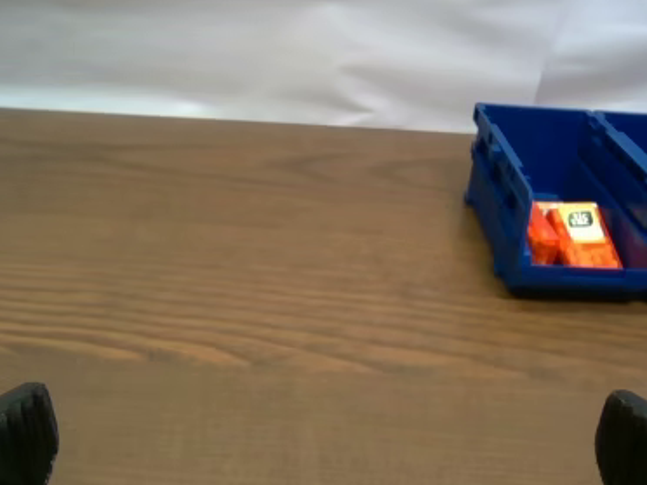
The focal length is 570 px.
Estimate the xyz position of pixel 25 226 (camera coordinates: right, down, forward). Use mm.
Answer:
(-229, -12, 427)

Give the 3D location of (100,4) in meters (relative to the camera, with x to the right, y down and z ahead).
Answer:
(-0.223, -0.238, 0.546)

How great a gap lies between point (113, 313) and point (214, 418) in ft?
0.350

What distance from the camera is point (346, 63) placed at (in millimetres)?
572

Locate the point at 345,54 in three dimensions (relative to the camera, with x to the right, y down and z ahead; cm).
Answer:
(2.2, -19.2, 56.7)

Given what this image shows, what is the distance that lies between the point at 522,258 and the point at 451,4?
0.961ft

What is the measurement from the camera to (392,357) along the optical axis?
0.337 m

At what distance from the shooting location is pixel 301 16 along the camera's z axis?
0.547m

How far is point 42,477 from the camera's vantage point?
0.323 ft

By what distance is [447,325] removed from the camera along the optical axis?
362 mm

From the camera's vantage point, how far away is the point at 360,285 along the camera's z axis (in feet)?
1.283

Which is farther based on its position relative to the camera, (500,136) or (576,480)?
(500,136)

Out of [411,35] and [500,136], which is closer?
[500,136]

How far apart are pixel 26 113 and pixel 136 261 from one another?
1.024 ft

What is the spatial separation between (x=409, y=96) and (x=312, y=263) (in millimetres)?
267

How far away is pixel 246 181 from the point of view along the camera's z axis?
503mm

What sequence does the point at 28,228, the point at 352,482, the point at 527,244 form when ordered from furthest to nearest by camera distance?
the point at 28,228 → the point at 527,244 → the point at 352,482

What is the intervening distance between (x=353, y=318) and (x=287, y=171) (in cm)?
20.4

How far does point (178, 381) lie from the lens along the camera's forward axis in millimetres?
314

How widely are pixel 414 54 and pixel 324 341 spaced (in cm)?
34.5

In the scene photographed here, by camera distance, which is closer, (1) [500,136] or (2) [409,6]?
(1) [500,136]

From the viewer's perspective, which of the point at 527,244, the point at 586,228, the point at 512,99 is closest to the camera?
the point at 527,244

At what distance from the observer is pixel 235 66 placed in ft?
1.900
